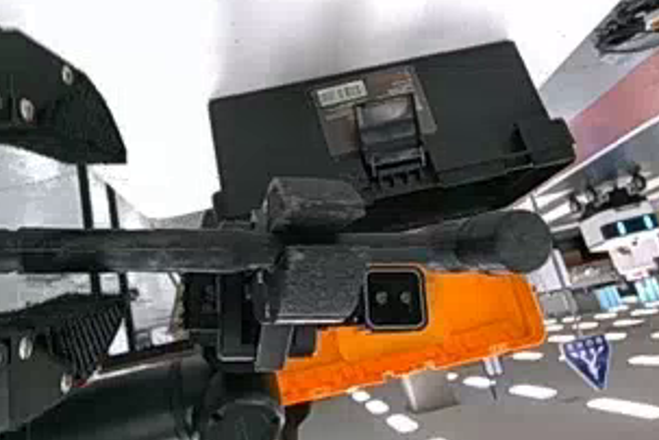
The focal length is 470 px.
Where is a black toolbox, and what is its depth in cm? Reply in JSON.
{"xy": [429, 127], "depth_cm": 45.8}
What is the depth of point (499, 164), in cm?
44.8
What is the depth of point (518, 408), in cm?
583.7
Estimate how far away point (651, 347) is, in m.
6.234
